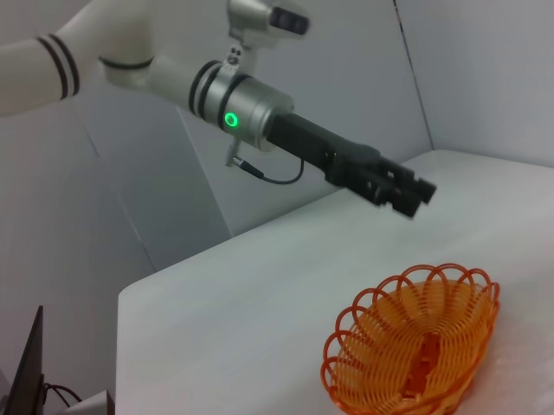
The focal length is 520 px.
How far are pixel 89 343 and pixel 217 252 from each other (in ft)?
1.95

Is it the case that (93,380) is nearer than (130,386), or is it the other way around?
(130,386)

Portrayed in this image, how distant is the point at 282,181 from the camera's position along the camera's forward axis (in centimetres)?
90.1

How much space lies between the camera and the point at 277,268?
2.301 ft

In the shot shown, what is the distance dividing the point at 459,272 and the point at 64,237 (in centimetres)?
92.6

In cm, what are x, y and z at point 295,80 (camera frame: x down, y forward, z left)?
(-21.3, 87.3, -2.2)

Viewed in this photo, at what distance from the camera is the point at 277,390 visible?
458 millimetres

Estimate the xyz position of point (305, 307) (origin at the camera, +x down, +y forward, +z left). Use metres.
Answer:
(0.108, 0.577, -0.026)

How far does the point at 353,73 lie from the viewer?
897 millimetres

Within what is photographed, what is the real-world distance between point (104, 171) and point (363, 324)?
0.86m

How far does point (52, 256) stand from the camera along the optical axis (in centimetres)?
118.0

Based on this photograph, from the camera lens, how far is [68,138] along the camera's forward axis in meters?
1.13

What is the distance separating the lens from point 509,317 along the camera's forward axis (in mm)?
441

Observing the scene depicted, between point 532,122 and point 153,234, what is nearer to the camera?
point 532,122

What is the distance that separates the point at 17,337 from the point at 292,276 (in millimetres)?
843

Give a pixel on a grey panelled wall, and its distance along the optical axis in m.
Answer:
(346, 78), 0.895 m

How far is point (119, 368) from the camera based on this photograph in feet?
1.95

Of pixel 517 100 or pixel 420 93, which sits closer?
pixel 517 100
